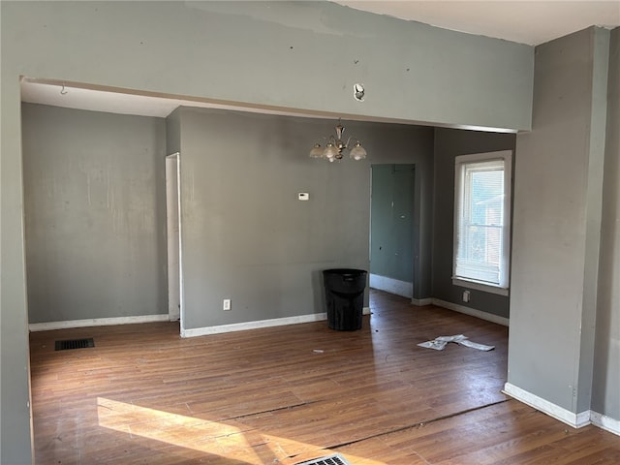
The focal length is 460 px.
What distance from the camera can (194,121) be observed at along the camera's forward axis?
494cm

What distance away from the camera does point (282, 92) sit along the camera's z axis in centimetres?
243

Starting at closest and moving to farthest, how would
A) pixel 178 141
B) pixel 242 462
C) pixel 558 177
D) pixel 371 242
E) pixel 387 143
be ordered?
pixel 242 462 → pixel 558 177 → pixel 178 141 → pixel 387 143 → pixel 371 242

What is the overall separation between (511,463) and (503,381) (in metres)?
1.31

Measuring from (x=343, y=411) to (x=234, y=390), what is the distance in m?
0.92

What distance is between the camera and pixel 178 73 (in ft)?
7.18

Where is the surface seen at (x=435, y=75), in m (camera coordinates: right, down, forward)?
(0.80, -1.00, 2.90)

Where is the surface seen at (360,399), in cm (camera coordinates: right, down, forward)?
(39, 128, 349)

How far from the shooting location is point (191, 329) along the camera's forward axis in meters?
5.04

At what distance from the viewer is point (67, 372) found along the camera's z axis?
400cm

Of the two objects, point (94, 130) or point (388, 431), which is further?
point (94, 130)

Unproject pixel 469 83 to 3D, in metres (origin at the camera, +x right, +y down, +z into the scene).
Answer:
(1.06, -0.99, 3.03)

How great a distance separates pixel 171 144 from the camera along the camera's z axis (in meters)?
5.32

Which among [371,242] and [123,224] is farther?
[371,242]

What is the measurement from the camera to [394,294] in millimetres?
7305

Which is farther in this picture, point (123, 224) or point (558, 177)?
point (123, 224)

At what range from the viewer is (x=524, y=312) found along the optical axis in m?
3.43

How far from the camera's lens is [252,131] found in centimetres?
526

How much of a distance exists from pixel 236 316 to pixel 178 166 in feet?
5.99

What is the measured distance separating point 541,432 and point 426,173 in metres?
4.13

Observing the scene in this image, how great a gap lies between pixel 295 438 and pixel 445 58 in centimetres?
262

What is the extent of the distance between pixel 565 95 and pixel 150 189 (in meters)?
4.51

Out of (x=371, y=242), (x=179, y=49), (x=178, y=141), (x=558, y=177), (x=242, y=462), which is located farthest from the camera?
(x=371, y=242)
